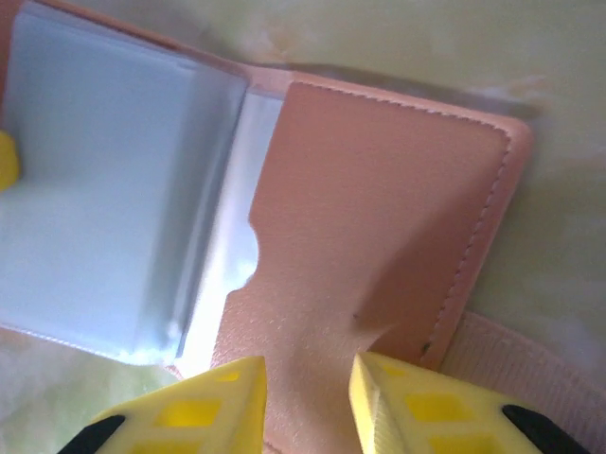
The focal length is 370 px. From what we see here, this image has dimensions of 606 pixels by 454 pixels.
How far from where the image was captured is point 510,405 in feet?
0.210

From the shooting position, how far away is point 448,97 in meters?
0.085

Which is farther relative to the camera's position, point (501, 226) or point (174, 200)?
point (174, 200)

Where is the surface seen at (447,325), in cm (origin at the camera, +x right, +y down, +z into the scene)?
(3.2, 2.2, 8.3)

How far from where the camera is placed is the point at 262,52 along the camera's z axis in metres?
0.111

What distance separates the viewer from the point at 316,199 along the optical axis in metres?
0.095

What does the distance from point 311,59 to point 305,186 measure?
0.122 feet

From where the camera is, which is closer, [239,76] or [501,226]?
[501,226]

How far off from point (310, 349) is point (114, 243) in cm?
6.7

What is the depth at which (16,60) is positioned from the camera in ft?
0.339

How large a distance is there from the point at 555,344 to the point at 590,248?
2.1cm

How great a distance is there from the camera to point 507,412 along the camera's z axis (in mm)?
62

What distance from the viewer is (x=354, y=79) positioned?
3.80 inches

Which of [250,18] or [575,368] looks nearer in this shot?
[575,368]

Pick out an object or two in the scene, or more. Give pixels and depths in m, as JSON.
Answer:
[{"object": "card holder", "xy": [379, 227], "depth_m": 0.088}]

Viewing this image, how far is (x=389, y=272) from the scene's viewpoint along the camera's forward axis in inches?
3.44

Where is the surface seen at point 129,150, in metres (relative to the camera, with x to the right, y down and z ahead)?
(-0.052, -0.023, 0.108)

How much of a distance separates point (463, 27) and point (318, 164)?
0.149 feet
